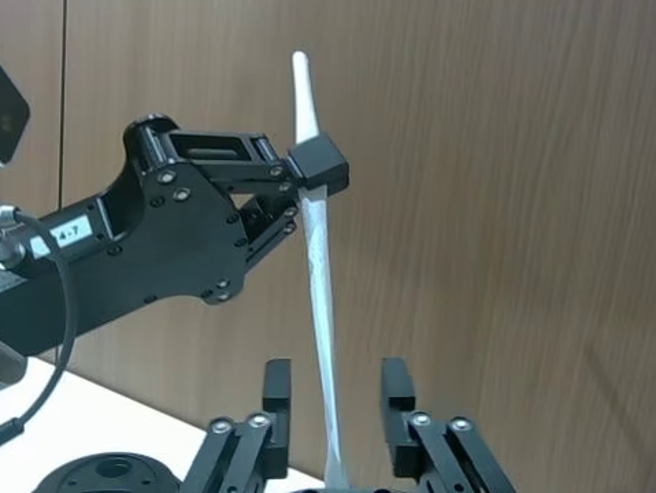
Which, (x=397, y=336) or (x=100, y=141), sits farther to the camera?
(x=100, y=141)

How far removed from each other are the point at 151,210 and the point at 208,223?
0.87 inches

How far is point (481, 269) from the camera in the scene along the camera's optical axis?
39.0 centimetres

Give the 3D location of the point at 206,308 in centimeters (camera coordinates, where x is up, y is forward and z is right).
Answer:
(-6.2, 52.8, -12.1)

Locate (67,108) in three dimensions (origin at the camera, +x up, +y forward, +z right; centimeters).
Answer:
(15.8, 60.5, -29.8)

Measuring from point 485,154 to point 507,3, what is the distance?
98mm

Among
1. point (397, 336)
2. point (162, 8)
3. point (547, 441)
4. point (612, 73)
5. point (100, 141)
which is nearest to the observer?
point (612, 73)

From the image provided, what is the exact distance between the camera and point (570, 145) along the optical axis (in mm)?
355

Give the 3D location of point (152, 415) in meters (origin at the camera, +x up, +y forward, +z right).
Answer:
(-0.184, 0.569, -0.190)

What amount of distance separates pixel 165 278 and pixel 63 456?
1.226 feet

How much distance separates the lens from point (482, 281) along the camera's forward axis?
39.0 centimetres

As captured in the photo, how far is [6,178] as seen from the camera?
68.3 centimetres

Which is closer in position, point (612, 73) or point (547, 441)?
point (612, 73)

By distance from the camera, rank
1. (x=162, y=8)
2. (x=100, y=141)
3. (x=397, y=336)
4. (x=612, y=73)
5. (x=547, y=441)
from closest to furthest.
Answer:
(x=612, y=73), (x=547, y=441), (x=397, y=336), (x=162, y=8), (x=100, y=141)

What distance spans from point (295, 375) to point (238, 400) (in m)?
0.08

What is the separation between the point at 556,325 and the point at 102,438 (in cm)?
42.9

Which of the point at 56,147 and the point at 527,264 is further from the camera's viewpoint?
the point at 56,147

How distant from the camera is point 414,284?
41.6 cm

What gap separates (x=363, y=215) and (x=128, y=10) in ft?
1.09

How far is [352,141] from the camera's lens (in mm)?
432

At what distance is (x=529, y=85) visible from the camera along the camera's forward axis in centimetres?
36.4

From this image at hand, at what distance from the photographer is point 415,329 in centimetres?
42.0

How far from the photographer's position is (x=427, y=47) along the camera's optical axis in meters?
0.40
